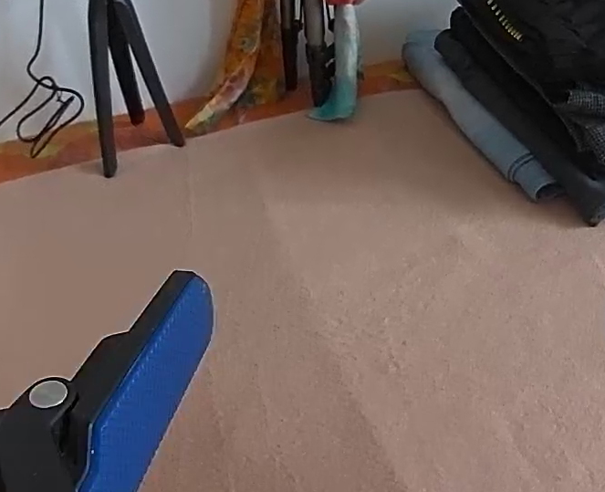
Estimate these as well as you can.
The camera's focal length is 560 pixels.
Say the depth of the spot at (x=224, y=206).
46.4 centimeters
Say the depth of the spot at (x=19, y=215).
47.3 centimeters
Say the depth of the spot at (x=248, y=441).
30.3 centimeters
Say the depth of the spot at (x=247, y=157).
51.5 centimeters
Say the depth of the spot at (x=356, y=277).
39.2 centimeters
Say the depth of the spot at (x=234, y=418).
31.5 centimeters
